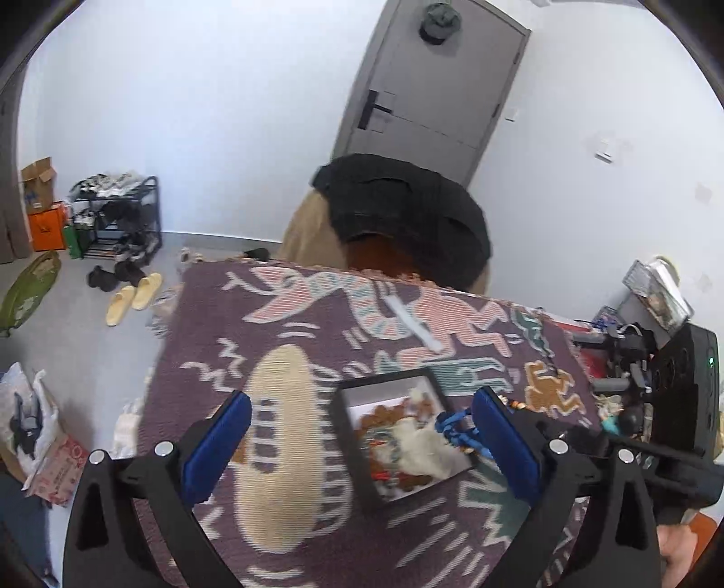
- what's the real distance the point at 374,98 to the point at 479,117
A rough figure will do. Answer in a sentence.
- The 3D distance between the point at 374,98 and the point at 479,117 comes to 67 centimeters.
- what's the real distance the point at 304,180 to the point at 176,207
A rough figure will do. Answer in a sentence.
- The 3D distance between the point at 304,180 and the point at 176,207 comes to 84 centimeters.
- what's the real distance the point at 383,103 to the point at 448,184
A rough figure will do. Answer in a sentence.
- The 3D distance between the point at 383,103 and the point at 448,184 comes to 96 centimeters.
